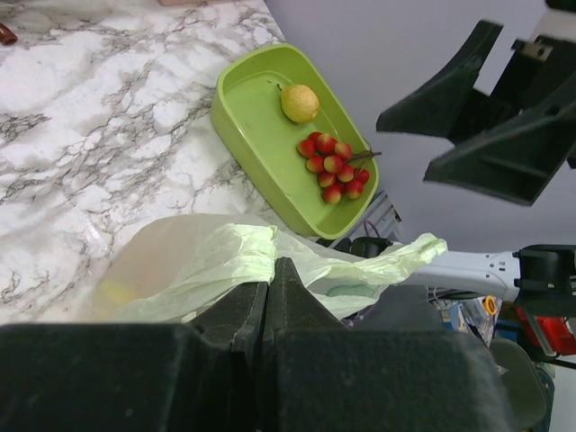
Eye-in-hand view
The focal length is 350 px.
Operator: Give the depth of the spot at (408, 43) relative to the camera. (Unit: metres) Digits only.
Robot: 0.699
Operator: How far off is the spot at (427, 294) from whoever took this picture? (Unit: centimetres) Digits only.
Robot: 90.7
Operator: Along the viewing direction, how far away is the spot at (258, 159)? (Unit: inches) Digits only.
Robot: 22.6
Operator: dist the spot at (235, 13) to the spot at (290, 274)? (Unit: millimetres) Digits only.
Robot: 780
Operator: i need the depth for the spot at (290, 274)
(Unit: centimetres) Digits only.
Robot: 12.0
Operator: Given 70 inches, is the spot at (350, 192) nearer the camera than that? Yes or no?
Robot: Yes
